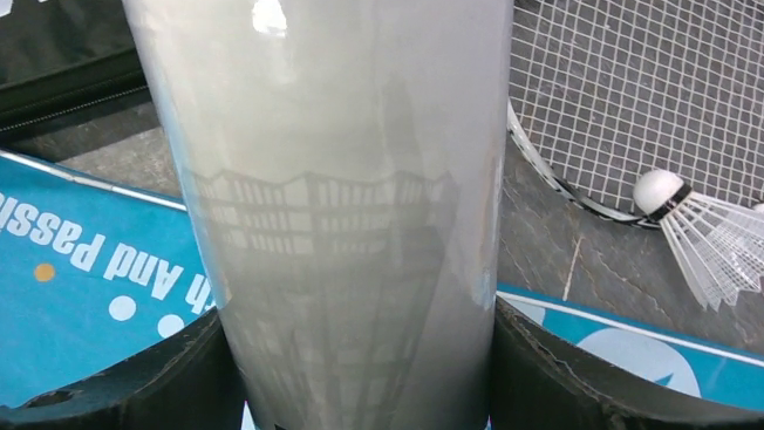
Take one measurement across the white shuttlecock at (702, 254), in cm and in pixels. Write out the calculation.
Physical span ≈ 4.9 cm
Edges: (690, 285), (725, 201)
Span in the image = √((725 − 690)² + (285 − 201)²) = 91 px
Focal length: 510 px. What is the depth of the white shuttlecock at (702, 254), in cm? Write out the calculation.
Depth = focal length × physical span / span in the image = 510 × 4.9 / 91 = 27.5 cm
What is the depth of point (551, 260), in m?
0.308
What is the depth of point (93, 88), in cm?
23.9
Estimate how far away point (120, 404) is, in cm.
7.0
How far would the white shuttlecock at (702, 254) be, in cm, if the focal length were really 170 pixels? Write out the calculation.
Depth = focal length × physical span / span in the image = 170 × 4.9 / 91 = 9.2 cm
